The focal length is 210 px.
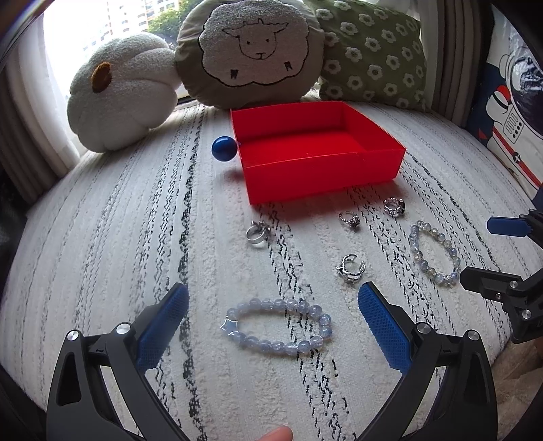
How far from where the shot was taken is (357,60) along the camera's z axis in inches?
14.57

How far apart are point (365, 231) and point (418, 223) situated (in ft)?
0.22

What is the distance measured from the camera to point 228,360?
13.1 centimetres

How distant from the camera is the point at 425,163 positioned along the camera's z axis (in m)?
0.27

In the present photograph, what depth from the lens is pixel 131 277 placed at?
7.07 inches

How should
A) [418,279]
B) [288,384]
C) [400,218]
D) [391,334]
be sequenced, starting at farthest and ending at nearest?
[400,218] > [418,279] > [288,384] > [391,334]

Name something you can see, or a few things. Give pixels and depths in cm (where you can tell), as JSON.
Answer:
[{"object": "sheep cushion", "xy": [251, 51], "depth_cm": 32.1}, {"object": "green flowered cushion", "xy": [373, 54]}, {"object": "red tray", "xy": [373, 168], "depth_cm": 21.7}, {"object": "blue ball", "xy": [224, 148], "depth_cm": 24.3}, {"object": "astronaut cushion", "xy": [509, 112]}, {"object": "star charm", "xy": [229, 326], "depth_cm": 14.5}]

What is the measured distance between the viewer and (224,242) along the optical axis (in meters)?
0.20

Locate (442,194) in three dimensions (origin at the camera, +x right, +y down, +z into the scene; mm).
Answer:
(249, -45, 225)

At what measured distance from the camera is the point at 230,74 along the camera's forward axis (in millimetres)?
353

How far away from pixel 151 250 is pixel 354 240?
21.4 cm

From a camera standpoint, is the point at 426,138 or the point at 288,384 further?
the point at 426,138

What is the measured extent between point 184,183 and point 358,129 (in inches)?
11.14

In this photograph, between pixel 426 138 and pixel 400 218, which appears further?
pixel 426 138

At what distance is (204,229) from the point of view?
0.21m

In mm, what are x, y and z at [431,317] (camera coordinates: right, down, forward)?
(143, 82, 131)

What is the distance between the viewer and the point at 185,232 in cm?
21.3

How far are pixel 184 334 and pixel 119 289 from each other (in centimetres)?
9.6
